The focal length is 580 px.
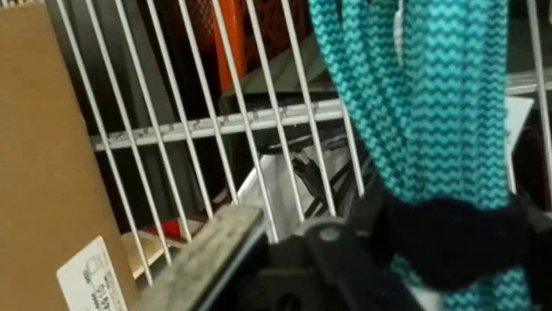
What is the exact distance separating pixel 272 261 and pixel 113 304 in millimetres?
313

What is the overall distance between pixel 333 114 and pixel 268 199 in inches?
4.74

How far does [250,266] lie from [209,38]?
0.418 metres

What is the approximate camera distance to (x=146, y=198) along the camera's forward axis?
1.532ft

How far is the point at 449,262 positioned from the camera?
12.4 cm

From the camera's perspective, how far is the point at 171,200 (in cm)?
47.1

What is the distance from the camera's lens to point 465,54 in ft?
0.403

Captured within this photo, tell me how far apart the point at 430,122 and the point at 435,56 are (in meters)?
0.015

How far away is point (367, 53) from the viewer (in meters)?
0.143

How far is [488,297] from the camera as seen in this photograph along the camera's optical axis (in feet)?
0.422

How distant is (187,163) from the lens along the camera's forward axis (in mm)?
460

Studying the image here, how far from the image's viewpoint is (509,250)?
0.400ft

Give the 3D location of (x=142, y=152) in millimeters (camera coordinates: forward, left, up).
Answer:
(450, 99, 3)

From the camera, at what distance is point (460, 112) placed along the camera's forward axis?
0.408 feet

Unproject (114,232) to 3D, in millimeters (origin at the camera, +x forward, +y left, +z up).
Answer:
(414, 110, -53)

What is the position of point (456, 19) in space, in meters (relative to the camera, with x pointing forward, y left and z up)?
(0.122, -0.039, 0.029)
